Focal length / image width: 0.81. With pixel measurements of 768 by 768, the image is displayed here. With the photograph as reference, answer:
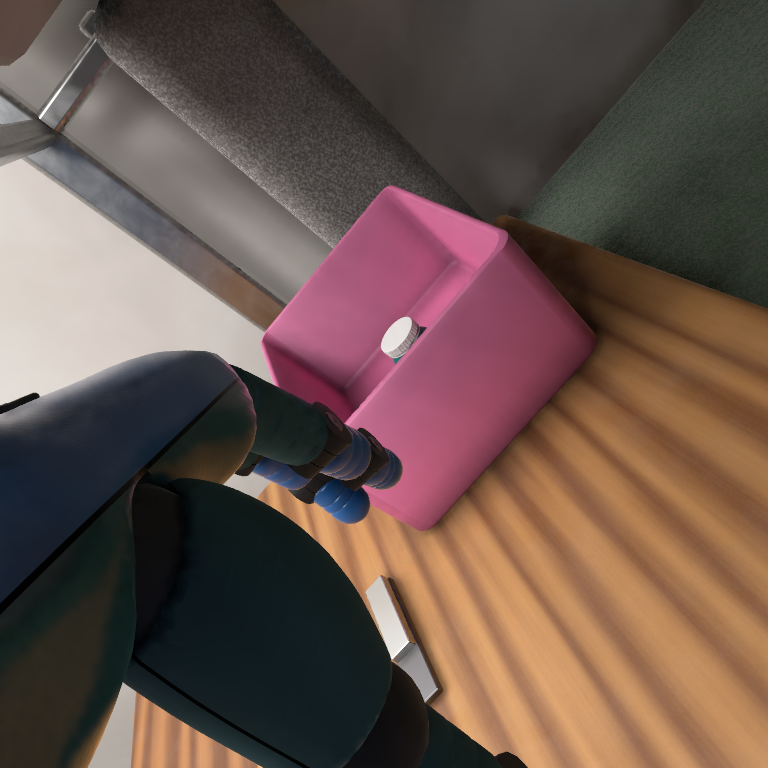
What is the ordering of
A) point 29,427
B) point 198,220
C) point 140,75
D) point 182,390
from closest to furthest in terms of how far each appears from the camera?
1. point 29,427
2. point 182,390
3. point 140,75
4. point 198,220

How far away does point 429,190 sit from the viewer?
41.75 inches

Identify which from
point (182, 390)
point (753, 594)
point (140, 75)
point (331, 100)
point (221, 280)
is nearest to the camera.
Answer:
point (182, 390)

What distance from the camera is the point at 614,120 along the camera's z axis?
3.687 ft

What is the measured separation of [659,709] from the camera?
397 millimetres

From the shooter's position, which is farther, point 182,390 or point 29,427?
point 182,390

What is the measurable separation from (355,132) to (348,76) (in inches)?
9.83

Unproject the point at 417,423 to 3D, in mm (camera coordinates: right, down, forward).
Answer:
(31, 36, 579)

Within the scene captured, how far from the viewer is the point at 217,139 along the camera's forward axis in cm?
95.0

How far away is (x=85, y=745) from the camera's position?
0.07 meters

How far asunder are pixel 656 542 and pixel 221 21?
86.1 cm

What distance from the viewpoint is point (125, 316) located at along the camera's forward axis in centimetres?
121.9

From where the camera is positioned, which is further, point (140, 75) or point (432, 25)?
point (432, 25)

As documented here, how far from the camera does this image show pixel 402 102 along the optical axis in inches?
47.59

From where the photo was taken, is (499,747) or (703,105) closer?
(499,747)

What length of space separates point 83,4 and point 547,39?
33.17 inches

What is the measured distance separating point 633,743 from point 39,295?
116.9 centimetres

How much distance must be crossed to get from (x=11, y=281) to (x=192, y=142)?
0.41 meters

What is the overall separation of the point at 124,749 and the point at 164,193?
144.4 cm

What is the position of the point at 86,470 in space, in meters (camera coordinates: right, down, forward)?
(-0.036, 0.010, 0.075)

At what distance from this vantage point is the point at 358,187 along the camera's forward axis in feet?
3.35

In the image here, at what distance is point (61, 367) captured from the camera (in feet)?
4.01

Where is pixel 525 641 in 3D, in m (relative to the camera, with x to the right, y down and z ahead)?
(0.111, 0.203, 0.494)
